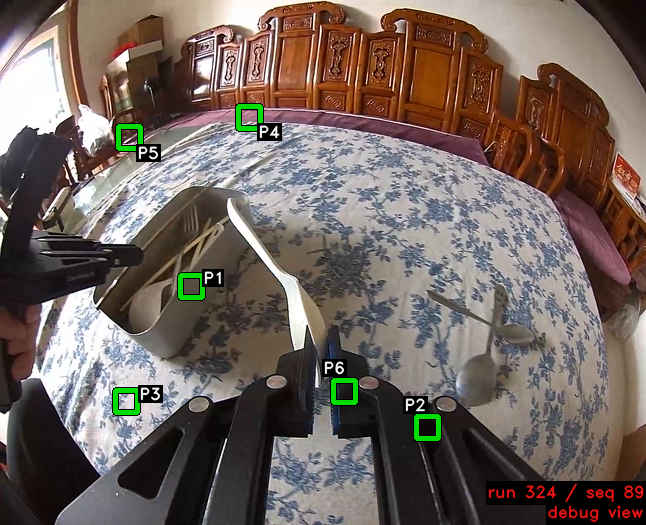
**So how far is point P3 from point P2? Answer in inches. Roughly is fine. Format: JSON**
{"result_in": 11}

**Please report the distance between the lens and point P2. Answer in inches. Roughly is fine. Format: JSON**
{"result_in": 2}

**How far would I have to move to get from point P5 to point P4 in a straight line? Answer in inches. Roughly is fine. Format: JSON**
{"result_in": 37}

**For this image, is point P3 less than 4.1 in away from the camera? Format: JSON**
{"result": false}

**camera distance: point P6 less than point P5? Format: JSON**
{"result": true}

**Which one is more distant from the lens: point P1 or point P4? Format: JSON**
{"result": "point P4"}

